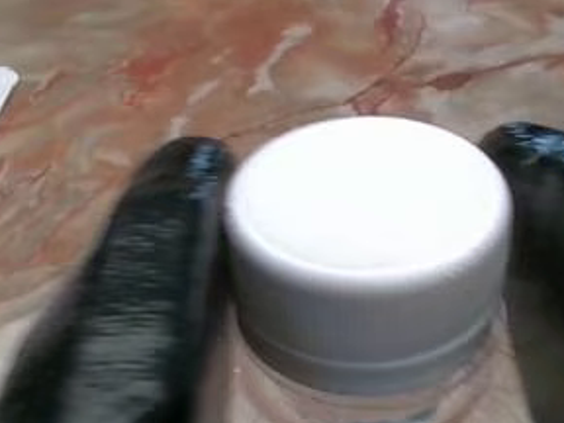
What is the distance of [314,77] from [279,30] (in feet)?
0.192

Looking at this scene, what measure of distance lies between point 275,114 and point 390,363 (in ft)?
0.924

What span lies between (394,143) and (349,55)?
0.310 meters

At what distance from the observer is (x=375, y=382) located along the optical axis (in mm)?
78

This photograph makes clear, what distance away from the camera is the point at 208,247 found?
7.1 centimetres

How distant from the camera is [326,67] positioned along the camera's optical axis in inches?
14.97

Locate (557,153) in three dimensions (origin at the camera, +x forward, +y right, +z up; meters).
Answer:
(0.081, 0.028, 0.006)

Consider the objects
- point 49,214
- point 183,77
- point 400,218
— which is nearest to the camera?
point 400,218

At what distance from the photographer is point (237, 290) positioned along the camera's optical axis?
0.251ft

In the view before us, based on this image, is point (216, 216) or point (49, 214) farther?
point (49, 214)

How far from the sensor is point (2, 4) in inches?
19.63

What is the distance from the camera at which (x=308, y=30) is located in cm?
41.6

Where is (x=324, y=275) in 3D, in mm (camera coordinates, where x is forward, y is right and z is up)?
(71, 4, -6)

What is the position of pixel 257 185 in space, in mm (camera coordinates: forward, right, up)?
(82, -3, 3)

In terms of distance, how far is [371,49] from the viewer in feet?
1.278

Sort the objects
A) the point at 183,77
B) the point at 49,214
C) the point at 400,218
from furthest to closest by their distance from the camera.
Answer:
the point at 183,77 → the point at 49,214 → the point at 400,218

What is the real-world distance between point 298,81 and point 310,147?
0.952ft

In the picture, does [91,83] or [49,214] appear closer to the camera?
[49,214]

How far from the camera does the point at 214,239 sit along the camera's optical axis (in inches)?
2.90

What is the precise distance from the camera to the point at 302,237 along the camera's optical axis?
7.4 cm

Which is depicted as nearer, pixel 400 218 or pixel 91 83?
pixel 400 218
